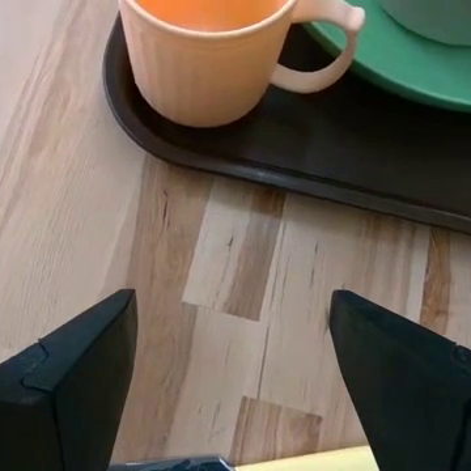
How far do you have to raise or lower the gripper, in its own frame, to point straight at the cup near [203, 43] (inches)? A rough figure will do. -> 3 inches up
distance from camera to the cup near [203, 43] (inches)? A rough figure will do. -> 7 inches
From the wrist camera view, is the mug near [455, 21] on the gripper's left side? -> no
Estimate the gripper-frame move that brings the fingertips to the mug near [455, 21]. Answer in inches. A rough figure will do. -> 5 inches right; 4 inches up; 7 inches forward
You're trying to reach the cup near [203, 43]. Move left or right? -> left
